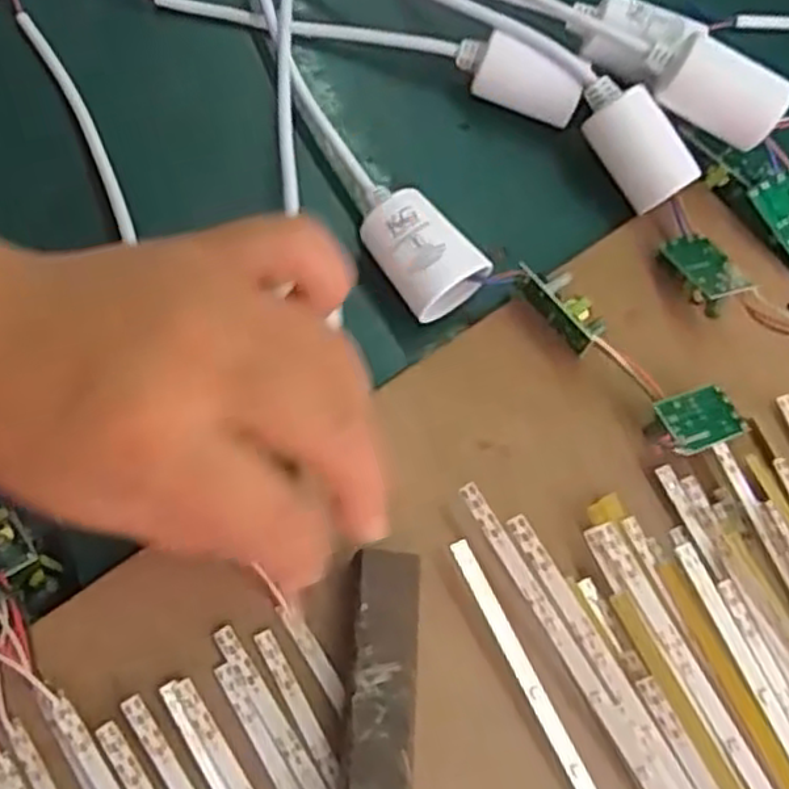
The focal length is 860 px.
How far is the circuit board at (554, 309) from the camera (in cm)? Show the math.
Opposite edges: (520, 264), (594, 343)
Physical size ≈ 4.0 cm
Apparent size = √((594 - 520)² + (343 - 264)²) = 108 px
Distance = focal length · physical size / apparent size = 860 · 4.0 / 108 = 31.9 cm
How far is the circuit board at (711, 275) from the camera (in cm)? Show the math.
Opposite edges: (660, 246), (718, 313)
Physical size ≈ 3.4 cm
Apparent size = √((718 - 660)² + (313 - 246)²) = 89 px
Distance = focal length · physical size / apparent size = 860 · 3.4 / 89 = 32.9 cm
